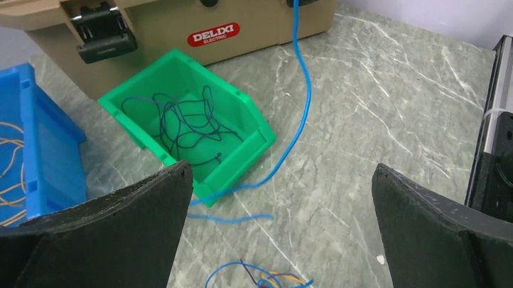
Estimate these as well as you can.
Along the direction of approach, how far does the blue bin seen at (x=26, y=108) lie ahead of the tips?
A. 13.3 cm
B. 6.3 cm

A

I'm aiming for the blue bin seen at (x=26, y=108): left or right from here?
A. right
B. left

B

